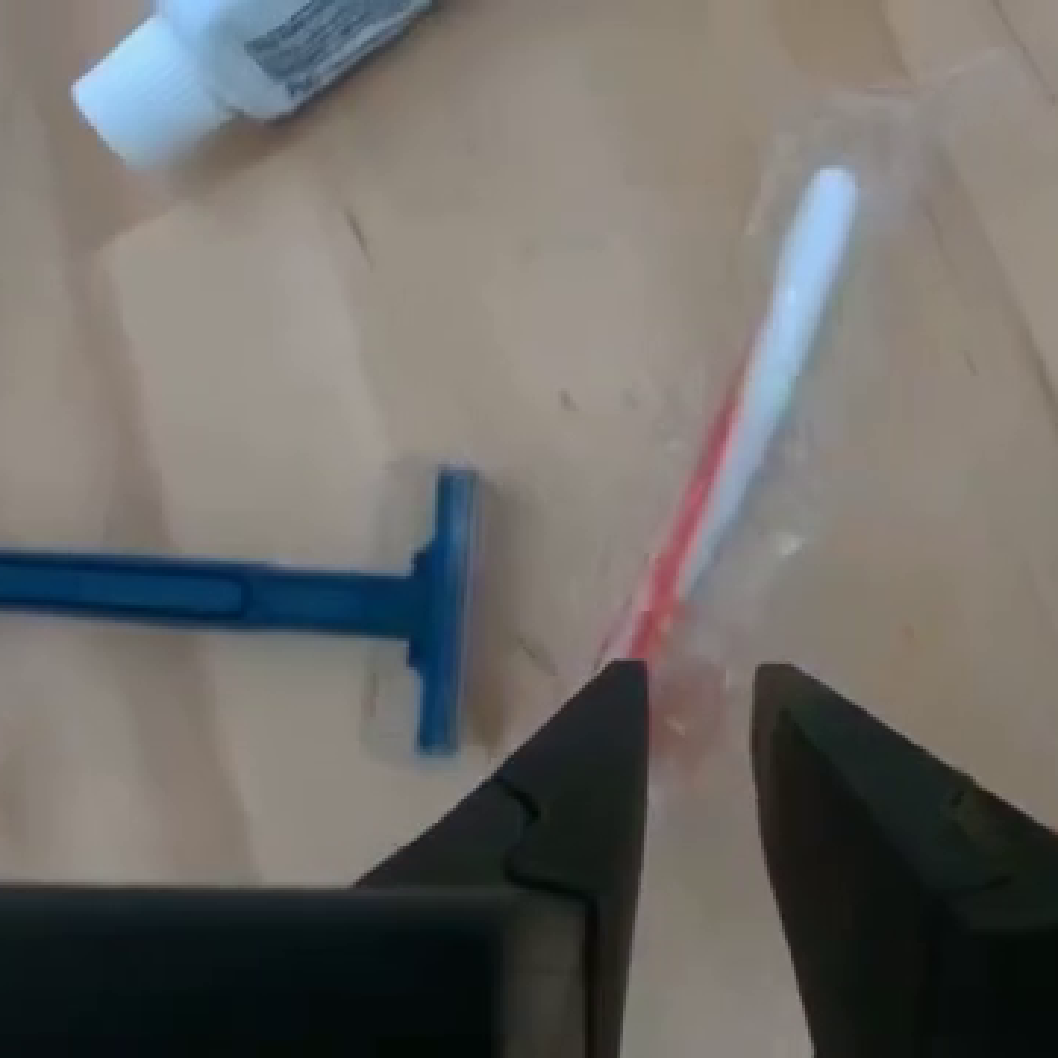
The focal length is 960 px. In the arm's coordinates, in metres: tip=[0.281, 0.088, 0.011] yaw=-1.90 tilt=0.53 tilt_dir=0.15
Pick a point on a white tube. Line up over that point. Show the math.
White tube: pixel (251, 60)
Spot straight below the gripper: (746, 687)
Offset right in the picture ~ -0.071 m
Offset up in the picture ~ 0.093 m
Picture right, in the arm's axes = (cos(yaw), sin(yaw)) = (cos(-1.90), sin(-1.90)) = (-0.323, -0.946)
Picture up, in the arm's axes = (-sin(yaw), cos(yaw)) = (0.946, -0.323)
Move = offset right * picture right + offset up * picture up = -0.071 * (-0.323, -0.946) + 0.093 * (0.946, -0.323) = (0.111, 0.037) m
New position = tip + move = (0.281, 0.088) + (0.111, 0.037) = (0.392, 0.125) m
Length of the move = sqrt(0.111**2 + 0.037**2) = 0.117 m
Lined up before the move (within 0.02 m)? 0.117 >= 0.02, so no
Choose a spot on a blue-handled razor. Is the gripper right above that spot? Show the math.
Blue-handled razor: pixel (192, 595)
Spot straight below the gripper: (746, 687)
Offset right in the picture ~ -0.083 m
Offset up in the picture ~ 0.013 m
Picture right, in the arm's axes = (cos(yaw), sin(yaw)) = (cos(-1.90), sin(-1.90)) = (-0.323, -0.946)
Picture up, in the arm's axes = (-sin(yaw), cos(yaw)) = (0.946, -0.323)
Move = offset right * picture right + offset up * picture up = -0.083 * (-0.323, -0.946) + 0.013 * (0.946, -0.323) = (0.039, 0.074) m
New position = tip + move = (0.281, 0.088) + (0.039, 0.074) = (0.320, 0.162) m
Length of the move = sqrt(0.039**2 + 0.074**2) = 0.084 m
Lined up (within 0.02 m)? 0.084 >= 0.02, so no
